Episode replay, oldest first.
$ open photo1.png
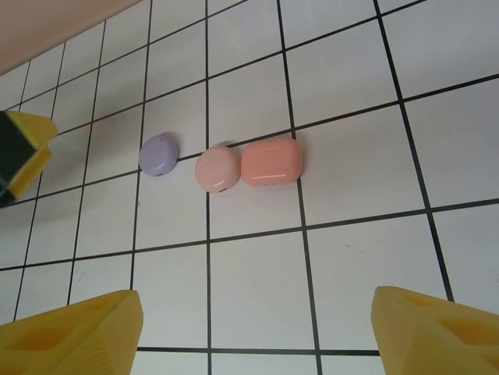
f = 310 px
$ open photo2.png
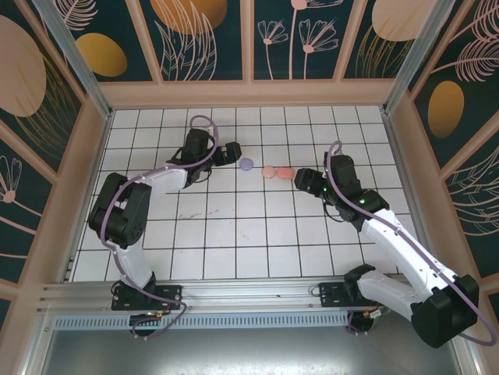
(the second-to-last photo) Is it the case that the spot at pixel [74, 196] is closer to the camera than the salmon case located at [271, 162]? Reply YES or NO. NO
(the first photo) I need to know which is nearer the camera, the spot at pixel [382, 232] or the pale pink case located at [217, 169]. the spot at pixel [382, 232]
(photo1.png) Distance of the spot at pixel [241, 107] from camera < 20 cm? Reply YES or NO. NO
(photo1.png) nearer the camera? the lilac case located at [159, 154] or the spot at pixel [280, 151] the spot at pixel [280, 151]
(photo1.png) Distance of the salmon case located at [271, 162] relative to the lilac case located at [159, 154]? 14.7 cm
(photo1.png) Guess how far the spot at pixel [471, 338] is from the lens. 6.9 cm
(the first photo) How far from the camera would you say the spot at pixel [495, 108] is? 23.9 cm
